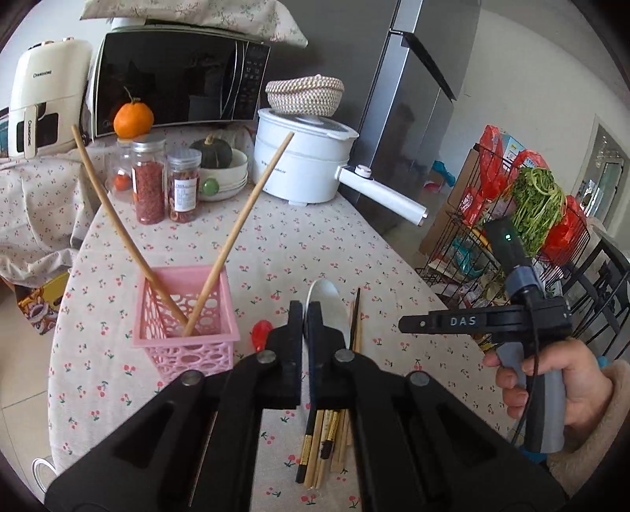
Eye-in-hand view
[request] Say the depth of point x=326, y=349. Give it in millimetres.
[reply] 88 mm
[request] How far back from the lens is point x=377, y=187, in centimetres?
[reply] 46.6 cm
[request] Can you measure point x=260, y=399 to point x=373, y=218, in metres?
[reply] 0.901 m
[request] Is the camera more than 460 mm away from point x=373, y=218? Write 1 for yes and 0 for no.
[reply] 1
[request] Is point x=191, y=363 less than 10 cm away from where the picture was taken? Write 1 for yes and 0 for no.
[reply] 0
